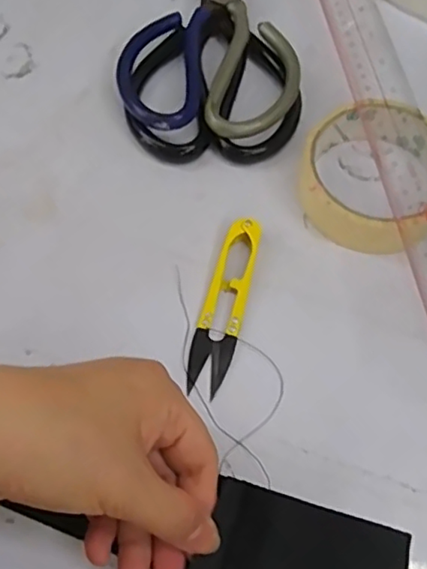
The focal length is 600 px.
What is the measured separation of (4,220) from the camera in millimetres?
347

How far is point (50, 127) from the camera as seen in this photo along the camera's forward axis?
0.387 m

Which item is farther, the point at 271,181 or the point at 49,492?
the point at 271,181

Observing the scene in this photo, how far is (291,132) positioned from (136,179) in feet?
0.328

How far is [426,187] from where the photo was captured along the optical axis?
12.78 inches

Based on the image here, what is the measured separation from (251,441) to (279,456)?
1.6 cm

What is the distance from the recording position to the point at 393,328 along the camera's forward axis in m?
0.313

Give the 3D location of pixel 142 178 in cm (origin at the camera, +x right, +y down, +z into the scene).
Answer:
(-4.2, -6.2, 36.6)

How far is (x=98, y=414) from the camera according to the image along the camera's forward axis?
0.213 metres

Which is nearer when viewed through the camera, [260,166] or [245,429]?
[245,429]

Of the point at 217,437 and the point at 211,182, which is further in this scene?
the point at 211,182

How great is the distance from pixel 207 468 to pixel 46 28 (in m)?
0.326

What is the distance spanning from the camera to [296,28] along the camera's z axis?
43.7 cm

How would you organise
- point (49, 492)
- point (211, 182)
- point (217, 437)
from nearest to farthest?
1. point (49, 492)
2. point (217, 437)
3. point (211, 182)

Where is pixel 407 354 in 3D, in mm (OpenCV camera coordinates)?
(101, 38, 305)

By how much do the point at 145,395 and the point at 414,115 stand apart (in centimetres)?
23.3

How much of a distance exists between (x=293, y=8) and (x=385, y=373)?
0.929 feet

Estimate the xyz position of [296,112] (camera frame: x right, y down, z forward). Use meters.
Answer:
(0.051, -0.103, 0.378)

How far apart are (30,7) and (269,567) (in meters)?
0.394

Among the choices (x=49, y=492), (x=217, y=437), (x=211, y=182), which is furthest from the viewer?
(x=211, y=182)

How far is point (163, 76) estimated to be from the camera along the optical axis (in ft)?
1.335

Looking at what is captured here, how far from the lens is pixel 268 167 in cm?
37.2

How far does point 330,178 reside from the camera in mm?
368
